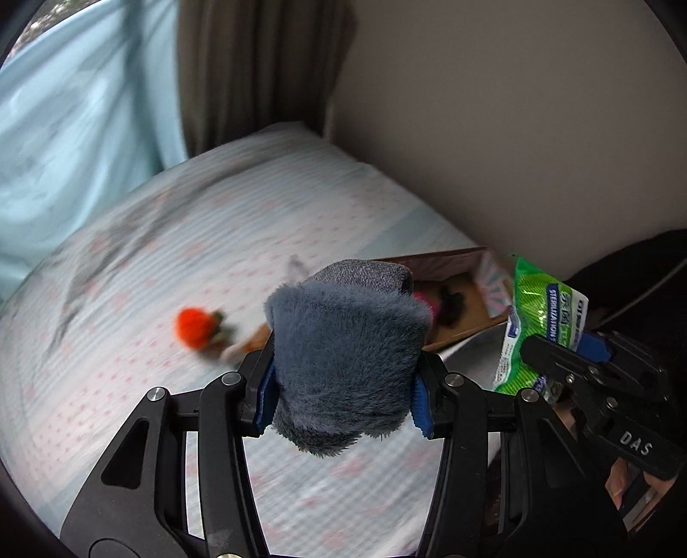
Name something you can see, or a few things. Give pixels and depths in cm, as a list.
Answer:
- orange plush ball [193,326]: 37.7 cm
- folded grey fuzzy cloth [348,344]: 8.5 cm
- bed [172,241]: 51.4 cm
- curtain [258,65]: 63.0 cm
- wall [515,129]: 52.7 cm
- brown plush [253,339]: 41.8 cm

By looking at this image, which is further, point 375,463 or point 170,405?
point 375,463

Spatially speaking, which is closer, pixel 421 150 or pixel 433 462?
pixel 433 462

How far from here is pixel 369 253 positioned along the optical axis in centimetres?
60.4

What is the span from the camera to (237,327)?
0.45m

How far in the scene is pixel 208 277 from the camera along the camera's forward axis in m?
0.49

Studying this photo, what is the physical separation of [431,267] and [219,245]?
45.4 cm

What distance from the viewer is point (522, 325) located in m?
0.13

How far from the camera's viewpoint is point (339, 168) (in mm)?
762

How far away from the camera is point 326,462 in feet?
1.13

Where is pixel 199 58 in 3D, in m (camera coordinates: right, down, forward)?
(-0.385, -0.544, 0.459)

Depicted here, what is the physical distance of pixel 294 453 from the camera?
34.7 cm

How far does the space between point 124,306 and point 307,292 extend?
54.8 cm

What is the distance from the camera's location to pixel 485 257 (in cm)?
52.7

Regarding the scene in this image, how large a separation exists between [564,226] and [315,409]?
0.79 metres

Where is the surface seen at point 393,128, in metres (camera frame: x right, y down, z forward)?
(0.154, -0.450, 0.787)

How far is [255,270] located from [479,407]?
51.4cm
